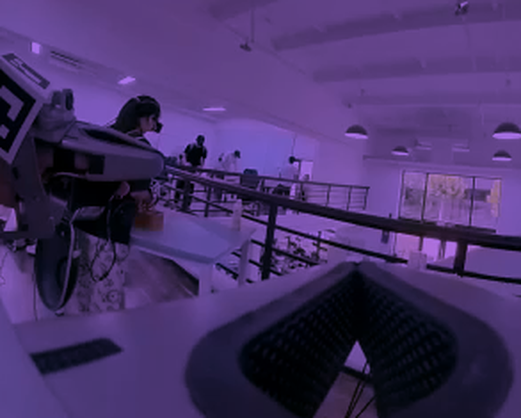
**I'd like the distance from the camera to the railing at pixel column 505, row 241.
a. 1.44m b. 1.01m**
b. 1.01m

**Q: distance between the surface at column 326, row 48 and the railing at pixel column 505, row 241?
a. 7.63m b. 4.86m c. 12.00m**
b. 4.86m

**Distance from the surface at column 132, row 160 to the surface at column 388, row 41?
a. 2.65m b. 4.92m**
b. 4.92m

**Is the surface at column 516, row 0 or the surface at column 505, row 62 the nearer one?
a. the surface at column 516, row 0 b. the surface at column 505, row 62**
a. the surface at column 516, row 0

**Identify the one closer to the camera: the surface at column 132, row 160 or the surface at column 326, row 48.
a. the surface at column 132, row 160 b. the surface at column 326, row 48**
a. the surface at column 132, row 160

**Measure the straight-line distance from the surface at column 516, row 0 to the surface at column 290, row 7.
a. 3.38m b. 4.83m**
a. 3.38m

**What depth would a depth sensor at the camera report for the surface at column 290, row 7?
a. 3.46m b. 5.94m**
a. 3.46m

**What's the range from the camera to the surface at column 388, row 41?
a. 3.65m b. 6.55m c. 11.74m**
a. 3.65m

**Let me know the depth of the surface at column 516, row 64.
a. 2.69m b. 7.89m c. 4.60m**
a. 2.69m

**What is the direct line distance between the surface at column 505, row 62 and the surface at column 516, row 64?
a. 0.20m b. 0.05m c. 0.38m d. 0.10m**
a. 0.20m

